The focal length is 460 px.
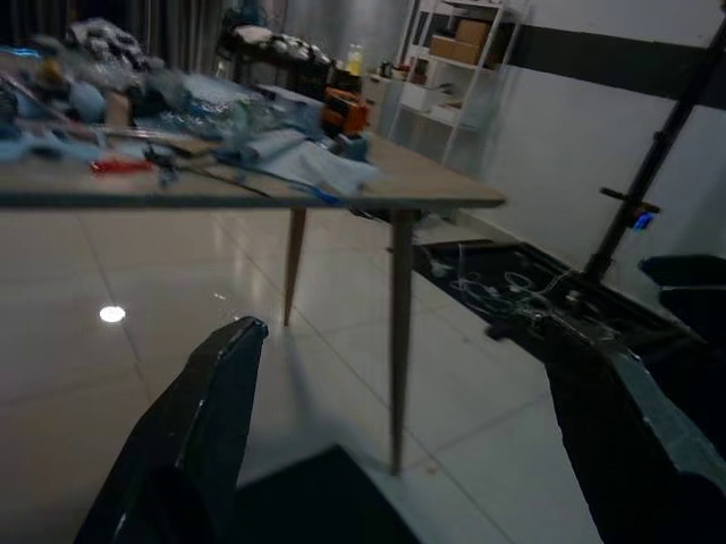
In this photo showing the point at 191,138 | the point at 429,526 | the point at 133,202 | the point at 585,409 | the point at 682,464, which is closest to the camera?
the point at 682,464

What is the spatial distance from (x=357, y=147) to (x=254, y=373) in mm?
718

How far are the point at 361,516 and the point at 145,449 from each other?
0.96 meters

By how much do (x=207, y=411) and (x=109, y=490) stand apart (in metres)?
0.02

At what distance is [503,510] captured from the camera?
100.3cm

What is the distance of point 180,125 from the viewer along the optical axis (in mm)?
687

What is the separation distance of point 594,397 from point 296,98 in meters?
1.00

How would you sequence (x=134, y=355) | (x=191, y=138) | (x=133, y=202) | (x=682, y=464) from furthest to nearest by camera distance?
(x=134, y=355) > (x=191, y=138) > (x=133, y=202) > (x=682, y=464)

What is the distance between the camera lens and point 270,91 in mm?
991

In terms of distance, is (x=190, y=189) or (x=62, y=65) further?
(x=62, y=65)

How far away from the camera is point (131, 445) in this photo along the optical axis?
6.9 centimetres

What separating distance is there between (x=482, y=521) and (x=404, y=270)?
56.8cm

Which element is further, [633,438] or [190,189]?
[190,189]

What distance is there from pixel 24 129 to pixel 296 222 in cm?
71.9

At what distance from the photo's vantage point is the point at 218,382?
8.0 centimetres

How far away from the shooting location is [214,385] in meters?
0.08

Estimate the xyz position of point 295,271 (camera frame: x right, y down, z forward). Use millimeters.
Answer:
(-187, -4, 1284)

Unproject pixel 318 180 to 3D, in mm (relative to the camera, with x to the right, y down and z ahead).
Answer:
(-61, -125, 629)

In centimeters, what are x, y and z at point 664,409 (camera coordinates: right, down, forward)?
(4.7, 2.2, 7.2)

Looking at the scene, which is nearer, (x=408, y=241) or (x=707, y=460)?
(x=707, y=460)

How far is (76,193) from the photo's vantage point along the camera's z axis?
17.70 inches

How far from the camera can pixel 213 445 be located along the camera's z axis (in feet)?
0.25

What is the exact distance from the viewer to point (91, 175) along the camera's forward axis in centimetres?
49.0
